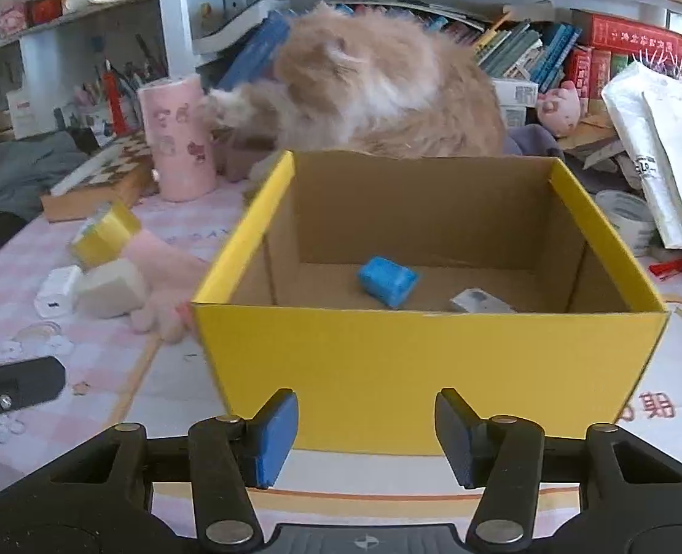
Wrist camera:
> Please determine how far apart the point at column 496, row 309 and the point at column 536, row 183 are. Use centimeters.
Close to 11.6 cm.
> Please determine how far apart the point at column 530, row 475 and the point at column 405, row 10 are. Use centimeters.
Close to 73.9 cm.
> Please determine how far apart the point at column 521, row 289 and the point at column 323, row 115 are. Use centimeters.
Close to 26.3 cm.
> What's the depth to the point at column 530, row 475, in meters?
I'd estimate 0.067 m.
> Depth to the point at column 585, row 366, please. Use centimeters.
20.4 cm, roughly.
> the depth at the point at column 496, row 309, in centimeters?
About 34.8 cm from the camera.
